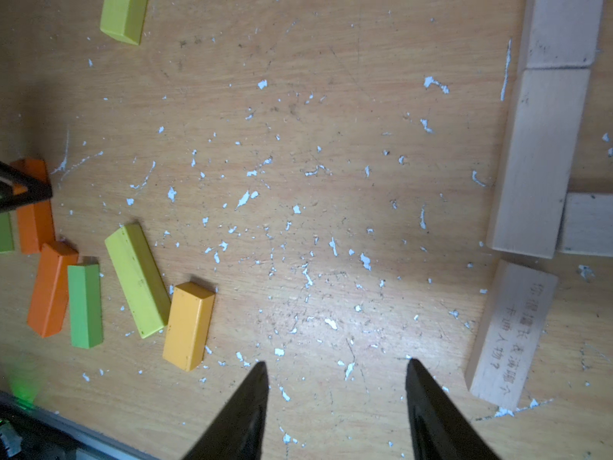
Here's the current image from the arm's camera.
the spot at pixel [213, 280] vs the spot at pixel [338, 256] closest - the spot at pixel [338, 256]
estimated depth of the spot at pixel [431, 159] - 0.15 meters
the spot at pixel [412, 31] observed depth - 0.15 meters
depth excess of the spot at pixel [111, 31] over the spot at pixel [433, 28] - 0.08 meters
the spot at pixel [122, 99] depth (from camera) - 0.25 meters
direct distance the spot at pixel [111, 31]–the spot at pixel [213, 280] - 0.22 meters
